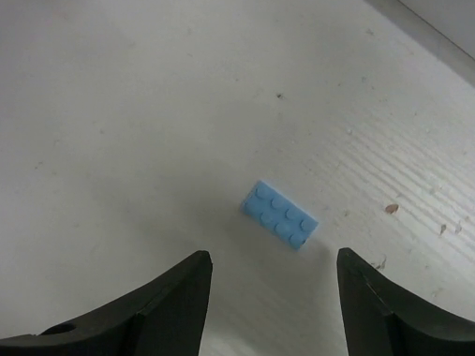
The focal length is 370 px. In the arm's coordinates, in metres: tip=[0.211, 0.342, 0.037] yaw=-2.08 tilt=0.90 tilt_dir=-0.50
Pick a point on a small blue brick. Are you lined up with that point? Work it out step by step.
Small blue brick: pixel (267, 206)
Going straight down, the gripper lands at: (275, 254)
Gap right in the picture ≈ -0.003 m
Gap up in the picture ≈ 0.021 m
Picture right, in the arm's axes = (cos(yaw), sin(yaw)) = (cos(-2.08), sin(-2.08)) = (-0.487, -0.873)
Picture up, in the arm's axes = (-sin(yaw), cos(yaw)) = (0.873, -0.487)
Move = gap right × picture right + gap up × picture up = -0.003 × (-0.487, -0.873) + 0.021 × (0.873, -0.487) = (0.020, -0.008) m
New position = tip + move = (0.211, 0.342) + (0.020, -0.008) = (0.231, 0.334) m
Length of the move = √(0.020² + (-0.008)²) = 0.022 m
Lined up (within 0.02 m)? 0.022 ≥ 0.02, so no
